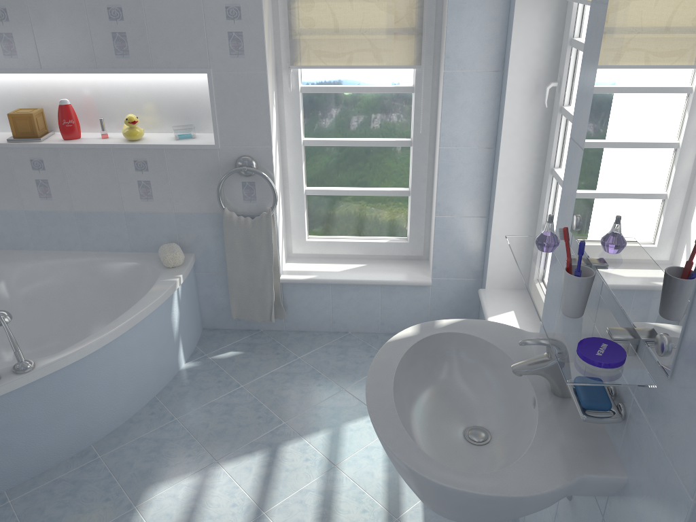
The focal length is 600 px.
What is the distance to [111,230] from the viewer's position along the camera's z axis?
9.88 ft

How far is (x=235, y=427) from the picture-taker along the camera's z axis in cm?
255

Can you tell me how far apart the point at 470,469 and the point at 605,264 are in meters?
0.55

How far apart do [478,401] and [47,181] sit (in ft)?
7.73

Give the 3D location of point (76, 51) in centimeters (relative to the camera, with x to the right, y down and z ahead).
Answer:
(-118, -91, 263)

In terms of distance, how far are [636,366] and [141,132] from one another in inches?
96.0

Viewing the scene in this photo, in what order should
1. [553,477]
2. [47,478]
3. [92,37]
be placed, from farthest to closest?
1. [92,37]
2. [47,478]
3. [553,477]

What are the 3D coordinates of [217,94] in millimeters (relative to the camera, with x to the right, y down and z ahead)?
(-580, -740, 2673)

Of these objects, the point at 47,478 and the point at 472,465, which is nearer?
the point at 472,465

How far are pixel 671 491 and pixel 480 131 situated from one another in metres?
1.92

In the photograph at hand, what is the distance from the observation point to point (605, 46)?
1335 mm

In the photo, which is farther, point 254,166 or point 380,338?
point 380,338

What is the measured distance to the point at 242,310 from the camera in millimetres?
3097

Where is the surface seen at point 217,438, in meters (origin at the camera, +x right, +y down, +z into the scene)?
(-0.54, 0.73, 2.49)

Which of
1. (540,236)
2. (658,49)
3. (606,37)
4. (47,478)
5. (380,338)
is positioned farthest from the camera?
(380,338)

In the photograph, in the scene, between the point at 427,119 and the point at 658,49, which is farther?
the point at 427,119

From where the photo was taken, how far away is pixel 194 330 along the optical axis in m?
3.06

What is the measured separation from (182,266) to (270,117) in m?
0.83

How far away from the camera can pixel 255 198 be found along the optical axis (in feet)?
9.46

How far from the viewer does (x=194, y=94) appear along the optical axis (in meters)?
2.87

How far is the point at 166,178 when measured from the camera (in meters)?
2.87

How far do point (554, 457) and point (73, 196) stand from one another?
255cm

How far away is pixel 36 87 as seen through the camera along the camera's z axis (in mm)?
2906
